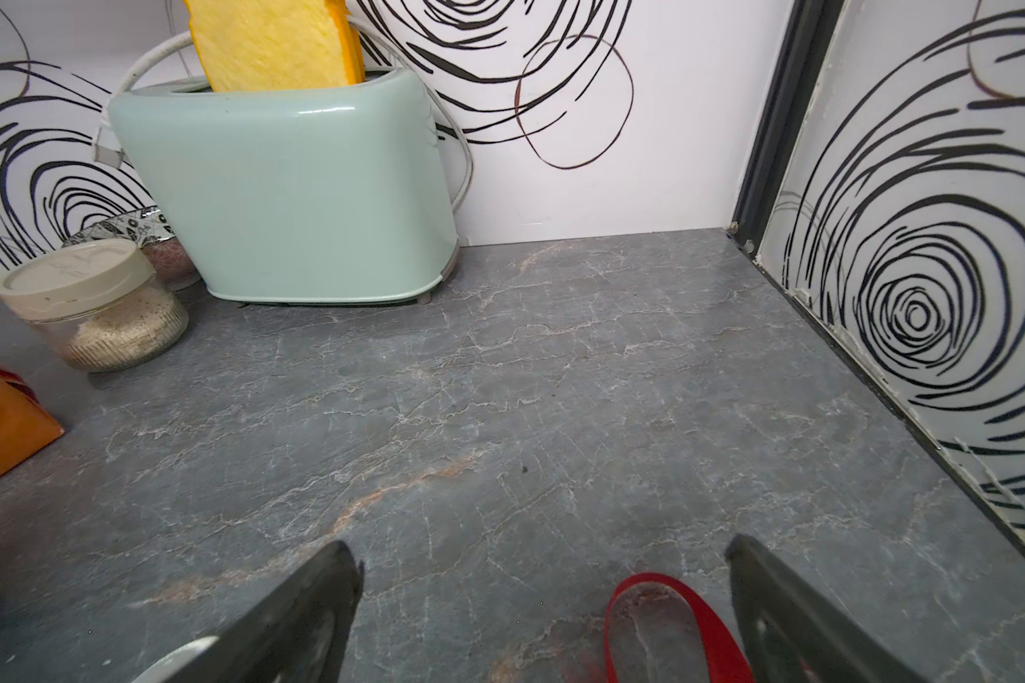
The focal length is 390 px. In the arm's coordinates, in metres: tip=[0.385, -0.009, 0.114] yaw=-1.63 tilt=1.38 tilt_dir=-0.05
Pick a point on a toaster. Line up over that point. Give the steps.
Toaster: pixel (297, 185)
Spot straight below the gripper: below the picture
Offset right in the picture ≈ -0.176 m
Offset up in the picture ≈ 0.239 m
Picture right, in the arm's axes = (cos(yaw), sin(yaw)) = (cos(-1.63), sin(-1.63)) = (-0.059, -0.998)
Picture up, in the arm's axes = (-sin(yaw), cos(yaw)) = (0.998, -0.059)
Move = offset right · picture right + offset up · picture up = -0.176 · (-0.059, -0.998) + 0.239 · (0.998, -0.059) = (0.249, 0.162) m
New position = tip + move = (0.385, -0.009) + (0.249, 0.162) = (0.634, 0.153) m
Distance to move = √(0.249² + 0.162²) = 0.297 m
Already lined up (within 0.02 m)? 0.297 ≥ 0.02, so no
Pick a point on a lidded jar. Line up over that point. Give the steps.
Lidded jar: pixel (89, 304)
Spot straight below the gripper: below the picture
Offset right in the picture ≈ -0.327 m
Offset up in the picture ≈ 0.186 m
Picture right, in the arm's axes = (cos(yaw), sin(yaw)) = (cos(-1.63), sin(-1.63)) = (-0.059, -0.998)
Picture up, in the arm's axes = (-sin(yaw), cos(yaw)) = (0.998, -0.059)
Move = offset right · picture right + offset up · picture up = -0.327 · (-0.059, -0.998) + 0.186 · (0.998, -0.059) = (0.205, 0.315) m
New position = tip + move = (0.385, -0.009) + (0.205, 0.315) = (0.590, 0.306) m
Distance to move = √(0.205² + 0.315²) = 0.376 m
Already lined up (within 0.02 m)? 0.376 ≥ 0.02, so no
